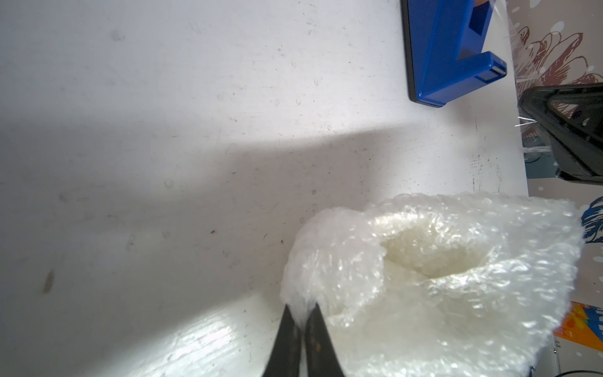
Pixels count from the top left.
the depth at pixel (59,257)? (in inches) approximately 3.4 inches
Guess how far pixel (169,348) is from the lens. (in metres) approximately 0.105 metres
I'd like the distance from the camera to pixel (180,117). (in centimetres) approximately 11.0 centimetres
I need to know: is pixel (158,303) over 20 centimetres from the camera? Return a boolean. false
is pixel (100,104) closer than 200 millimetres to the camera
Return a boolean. true
